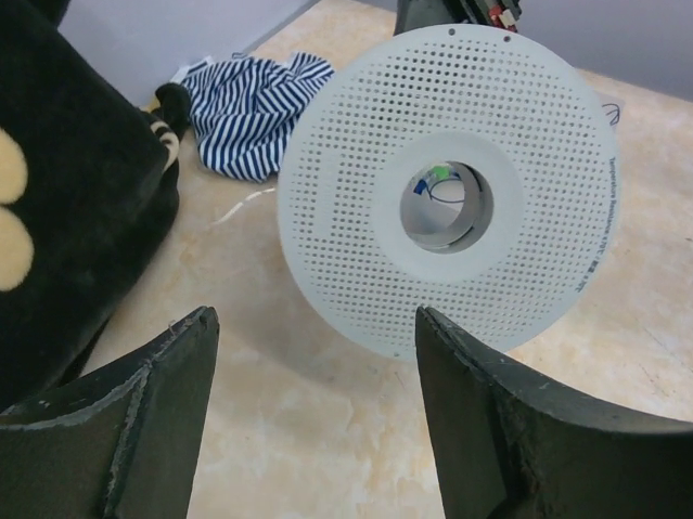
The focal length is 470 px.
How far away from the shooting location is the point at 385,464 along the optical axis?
363 millimetres

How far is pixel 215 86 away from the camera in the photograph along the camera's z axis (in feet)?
1.954

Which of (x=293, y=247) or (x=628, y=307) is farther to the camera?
(x=628, y=307)

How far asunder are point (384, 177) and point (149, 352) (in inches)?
7.50

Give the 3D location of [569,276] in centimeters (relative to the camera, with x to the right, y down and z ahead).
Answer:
(13.2, 1.0, 28.7)

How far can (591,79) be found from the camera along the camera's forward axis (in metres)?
0.713

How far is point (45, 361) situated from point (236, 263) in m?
0.209

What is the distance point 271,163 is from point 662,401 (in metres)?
0.432

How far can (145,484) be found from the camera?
86 mm

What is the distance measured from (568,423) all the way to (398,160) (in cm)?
21.4

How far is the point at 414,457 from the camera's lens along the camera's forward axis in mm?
368

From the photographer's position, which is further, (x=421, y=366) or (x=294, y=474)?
(x=294, y=474)

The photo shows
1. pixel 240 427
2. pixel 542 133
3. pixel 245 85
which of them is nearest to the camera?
pixel 542 133

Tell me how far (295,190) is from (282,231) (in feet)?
0.084

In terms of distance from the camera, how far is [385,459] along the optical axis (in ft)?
1.199

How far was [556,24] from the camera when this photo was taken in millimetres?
771

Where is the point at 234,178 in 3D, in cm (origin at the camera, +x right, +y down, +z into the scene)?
(-13.0, -9.4, 53.5)

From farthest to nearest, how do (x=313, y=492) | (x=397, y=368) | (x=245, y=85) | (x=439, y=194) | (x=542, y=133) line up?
1. (x=245, y=85)
2. (x=439, y=194)
3. (x=397, y=368)
4. (x=313, y=492)
5. (x=542, y=133)

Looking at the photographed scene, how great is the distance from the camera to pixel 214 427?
0.368 meters

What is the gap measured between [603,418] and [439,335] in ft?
0.176

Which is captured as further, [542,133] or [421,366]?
[542,133]

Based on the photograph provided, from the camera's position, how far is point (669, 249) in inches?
20.45

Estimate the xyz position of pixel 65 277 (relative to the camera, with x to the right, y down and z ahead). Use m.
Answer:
(-0.195, 0.013, 0.311)
